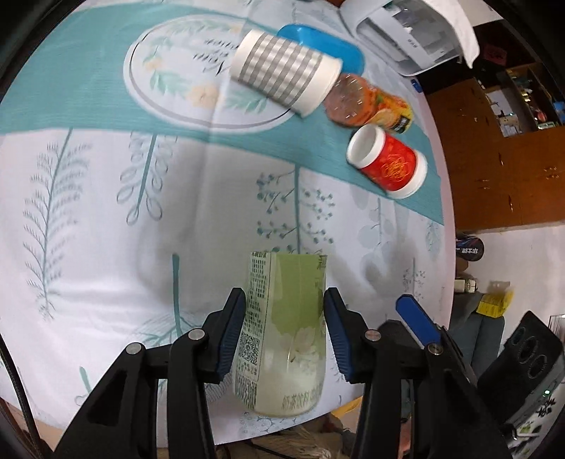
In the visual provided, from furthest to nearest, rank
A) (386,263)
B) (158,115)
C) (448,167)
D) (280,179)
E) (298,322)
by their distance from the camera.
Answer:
(448,167), (386,263), (280,179), (158,115), (298,322)

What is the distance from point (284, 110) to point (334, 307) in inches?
7.45

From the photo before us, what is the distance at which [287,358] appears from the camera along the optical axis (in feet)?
0.336

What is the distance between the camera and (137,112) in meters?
0.123

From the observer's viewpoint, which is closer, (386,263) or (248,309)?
(248,309)

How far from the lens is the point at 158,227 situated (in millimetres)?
132

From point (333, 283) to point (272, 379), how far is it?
0.124 m

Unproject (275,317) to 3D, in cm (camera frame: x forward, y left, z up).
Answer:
(10.4, 0.3, -3.9)

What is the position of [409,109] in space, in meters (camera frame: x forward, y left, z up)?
(0.224, -0.179, 0.181)

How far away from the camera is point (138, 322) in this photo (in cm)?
11.9

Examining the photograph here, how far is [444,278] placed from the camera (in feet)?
1.241

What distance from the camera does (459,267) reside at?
4.633 feet

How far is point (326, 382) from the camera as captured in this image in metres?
0.196

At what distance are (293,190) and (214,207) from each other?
73mm

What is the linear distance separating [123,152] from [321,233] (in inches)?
7.24

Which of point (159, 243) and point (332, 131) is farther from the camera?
point (332, 131)

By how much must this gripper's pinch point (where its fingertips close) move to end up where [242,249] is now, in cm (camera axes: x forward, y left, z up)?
(3.2, 2.9, 2.7)

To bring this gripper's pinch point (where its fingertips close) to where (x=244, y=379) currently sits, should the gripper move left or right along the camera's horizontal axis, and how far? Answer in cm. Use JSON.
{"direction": "left", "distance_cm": 2.0}

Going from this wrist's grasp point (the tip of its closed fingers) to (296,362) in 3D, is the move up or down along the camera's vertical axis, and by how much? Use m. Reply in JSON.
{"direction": "down", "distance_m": 0.031}

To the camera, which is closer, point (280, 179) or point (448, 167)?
point (280, 179)

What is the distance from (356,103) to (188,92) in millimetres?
165

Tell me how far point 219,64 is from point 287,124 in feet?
0.322

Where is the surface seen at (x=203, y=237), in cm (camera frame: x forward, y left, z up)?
(14.8, 5.5, 0.2)

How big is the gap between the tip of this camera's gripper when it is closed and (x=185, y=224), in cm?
8.2

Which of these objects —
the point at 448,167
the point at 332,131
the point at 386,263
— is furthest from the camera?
the point at 448,167

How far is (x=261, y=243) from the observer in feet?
0.560

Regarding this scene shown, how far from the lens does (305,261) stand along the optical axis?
0.111 meters
